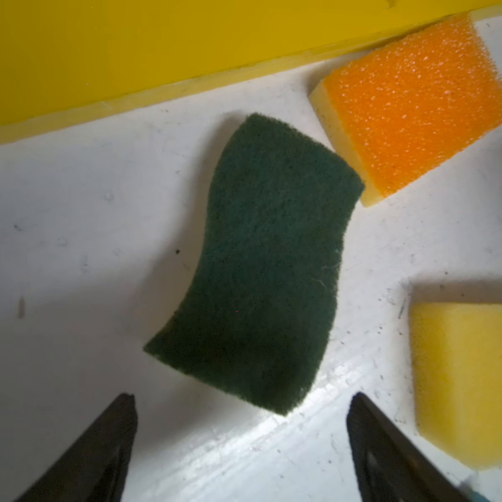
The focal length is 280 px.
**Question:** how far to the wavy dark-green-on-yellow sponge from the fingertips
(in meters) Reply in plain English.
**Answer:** The fingertips are 0.052 m from the wavy dark-green-on-yellow sponge.

